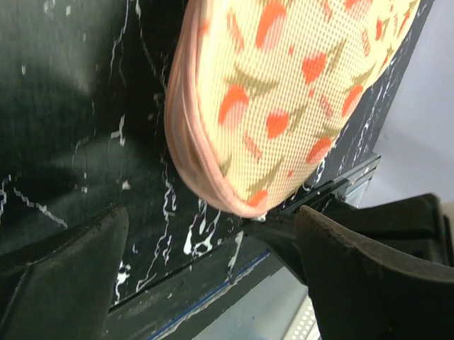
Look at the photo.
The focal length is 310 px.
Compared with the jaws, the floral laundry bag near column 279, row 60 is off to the right.
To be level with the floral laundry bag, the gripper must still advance 68 mm.
